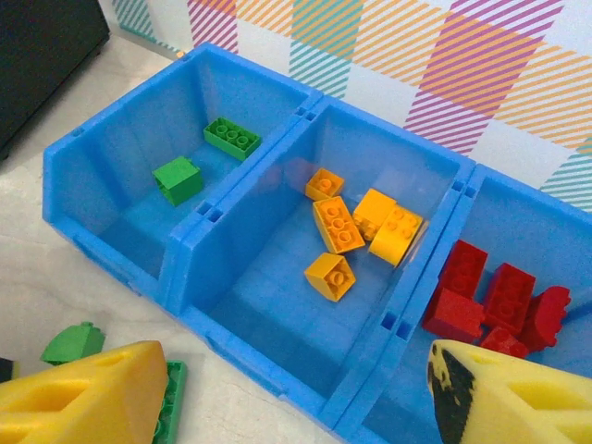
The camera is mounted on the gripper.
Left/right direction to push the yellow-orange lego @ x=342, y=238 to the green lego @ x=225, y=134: left.
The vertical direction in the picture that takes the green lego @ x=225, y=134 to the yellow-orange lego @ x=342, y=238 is down.
